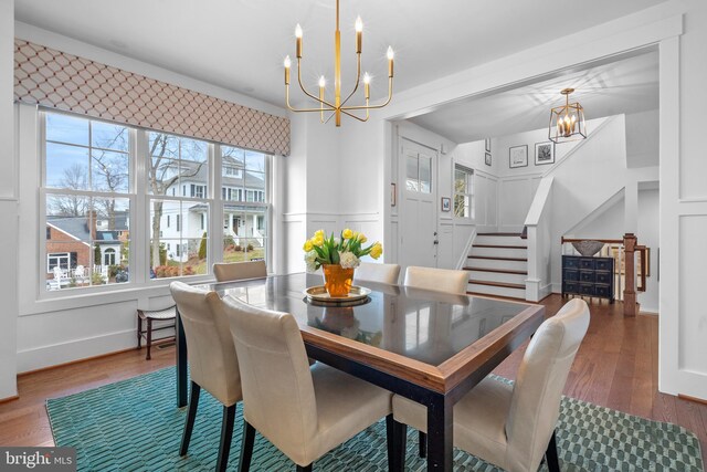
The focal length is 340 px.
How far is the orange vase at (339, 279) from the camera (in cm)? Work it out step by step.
Endpoints: (337, 264), (338, 298)
Actual size ≈ 18.3 cm
Apparent size = √((338 - 337)² + (298 - 264)²) = 34 px
Depth = focal length × actual size / apparent size = 340 × 18.3 / 34 = 183.0 cm
